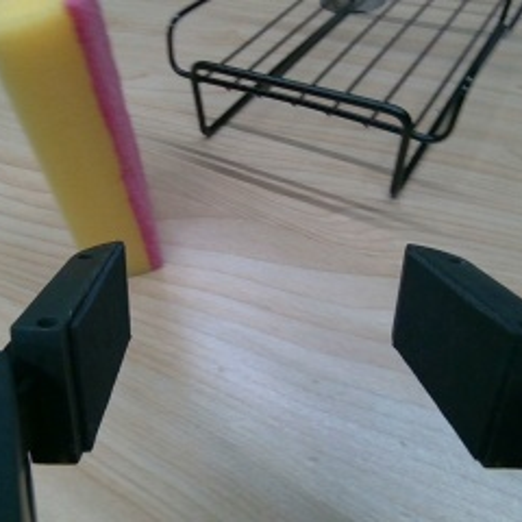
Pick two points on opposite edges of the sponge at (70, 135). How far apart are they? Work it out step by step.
Physical span ≈ 3.1 cm
Edge pixels: (32, 145), (129, 120)
Span in the image = √((129 − 32)² + (145 − 120)²) = 100 px
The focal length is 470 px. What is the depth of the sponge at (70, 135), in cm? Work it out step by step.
Distance = focal length × physical span / span in the image = 470 × 3.1 / 100 = 14.6 cm
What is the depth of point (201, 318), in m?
0.185
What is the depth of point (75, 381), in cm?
7.5
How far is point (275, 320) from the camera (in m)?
0.181
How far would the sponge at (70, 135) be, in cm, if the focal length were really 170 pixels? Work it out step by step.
Distance = focal length × physical span / span in the image = 170 × 3.1 / 100 = 5.3 cm
